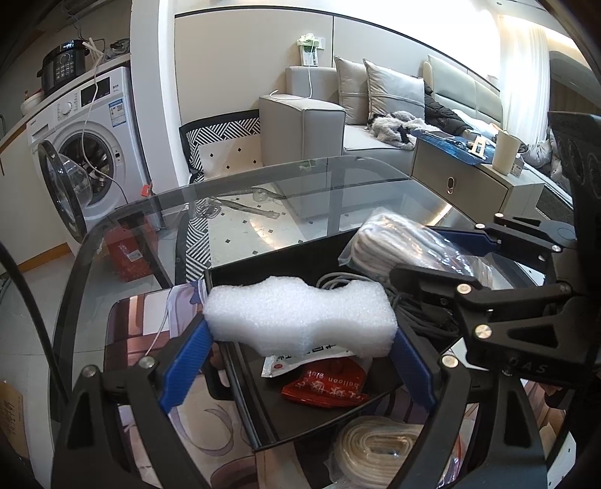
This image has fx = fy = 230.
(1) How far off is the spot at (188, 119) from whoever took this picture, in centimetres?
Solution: About 118.0 centimeters.
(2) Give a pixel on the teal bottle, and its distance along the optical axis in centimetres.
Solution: No teal bottle visible.
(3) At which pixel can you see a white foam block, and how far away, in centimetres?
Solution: (300, 314), 10.2 centimeters
